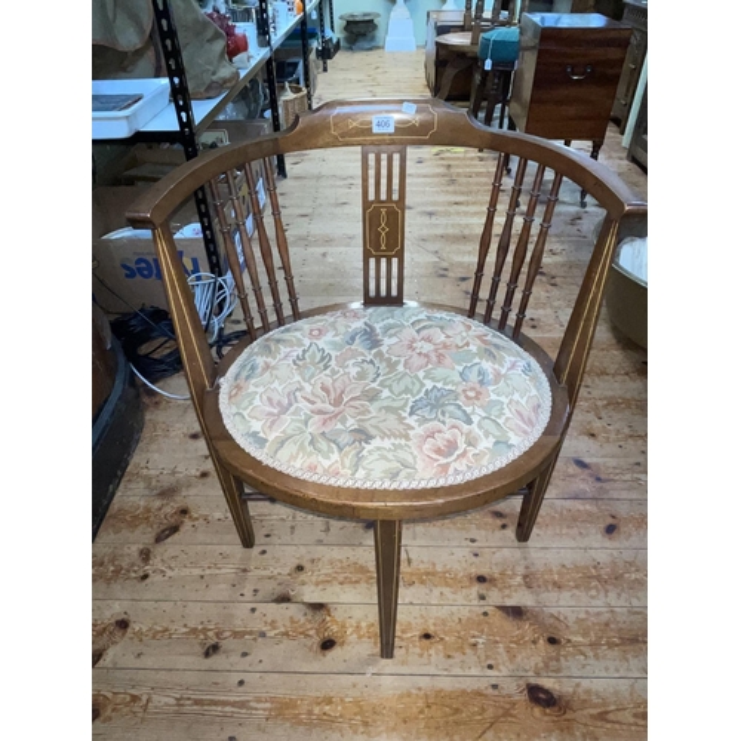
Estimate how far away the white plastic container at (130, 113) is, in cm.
128.6
